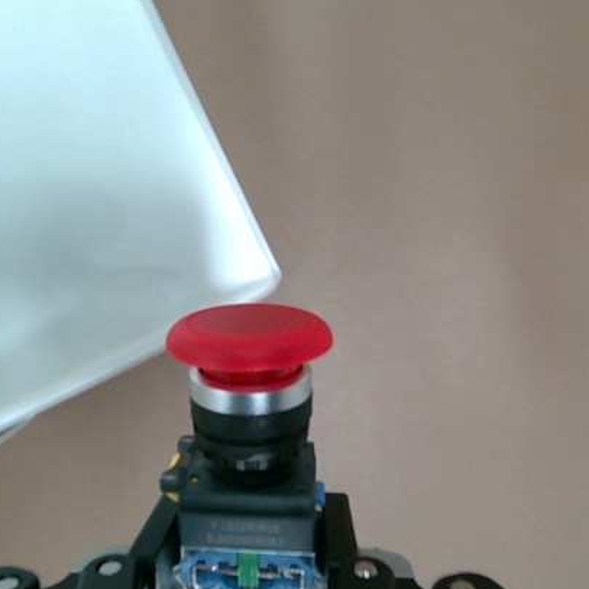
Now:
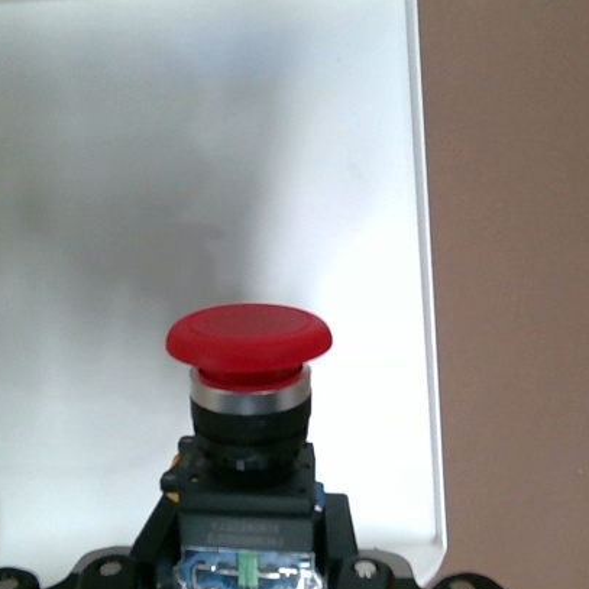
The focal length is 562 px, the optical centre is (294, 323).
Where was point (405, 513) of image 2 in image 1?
[230, 255]
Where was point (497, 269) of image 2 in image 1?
[302, 81]
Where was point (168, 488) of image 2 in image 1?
on the gripper
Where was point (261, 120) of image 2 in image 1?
out of view
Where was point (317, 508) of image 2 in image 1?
on the gripper
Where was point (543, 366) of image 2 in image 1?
[380, 154]
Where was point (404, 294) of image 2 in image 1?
[150, 60]
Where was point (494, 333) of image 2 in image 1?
[323, 139]
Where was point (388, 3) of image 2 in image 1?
out of view
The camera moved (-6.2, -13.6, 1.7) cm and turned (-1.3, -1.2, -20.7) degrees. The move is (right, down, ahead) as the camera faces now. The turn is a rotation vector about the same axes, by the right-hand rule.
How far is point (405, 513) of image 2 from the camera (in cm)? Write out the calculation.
Same point in image 1: (230, 255)
Lens distortion: small
Without the rotation = (230, 255) rotated by (1.3, 1.2, 20.7) degrees = (272, 226)
Shift in y = 226 - 513 = -287 px
Pixels from centre = 226 - 323 = -97 px
Depth = (focal length * move down - pixels from centre * move ahead) / shift = (562 * (-13.6) - (-97) * 1.7) / (-287) = (-7643.2 - (-164.9)) / (-287) = -7478.3 / (-287) = 26.1 cm
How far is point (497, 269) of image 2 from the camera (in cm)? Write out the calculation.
Same point in image 1: (302, 81)
Lens distortion: small
Without the rotation = (302, 81) rotated by (1.3, 1.2, 20.7) degrees = (402, 86)
Shift in y = 86 - 269 = -183 px
Pixels from centre = 86 - 323 = -237 px
Depth = (focal length * move down - pixels from centre * move ahead) / shift = (562 * (-13.6) - (-237) * 1.7) / (-183) = (-7643.2 - (-402.9)) / (-183) = -7240.3 / (-183) = 39.6 cm
